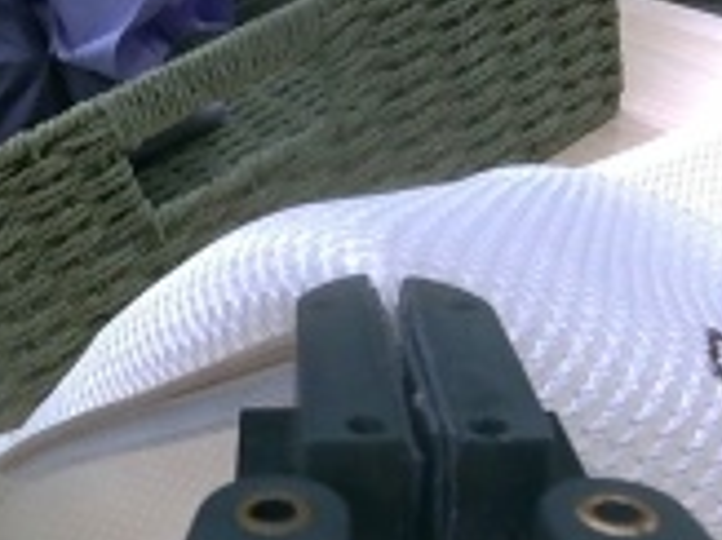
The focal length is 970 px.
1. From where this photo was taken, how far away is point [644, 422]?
~15.0 cm
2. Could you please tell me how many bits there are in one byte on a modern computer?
Eight bits
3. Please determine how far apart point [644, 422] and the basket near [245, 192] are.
~22.6 cm
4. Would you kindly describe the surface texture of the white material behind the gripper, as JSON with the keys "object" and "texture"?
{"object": "white material", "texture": "ribbed, mesh-like weave"}
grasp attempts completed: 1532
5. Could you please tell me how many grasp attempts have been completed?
1532 grasp attempts have been completed.
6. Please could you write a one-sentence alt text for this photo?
A dark two-fingered gripper points towards a raised fold of white material, with a green basket behind it.
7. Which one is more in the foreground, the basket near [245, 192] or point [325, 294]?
point [325, 294]
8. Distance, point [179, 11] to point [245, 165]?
~10.5 cm
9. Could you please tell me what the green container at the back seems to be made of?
It seems to be made of woven, cord-like strands.
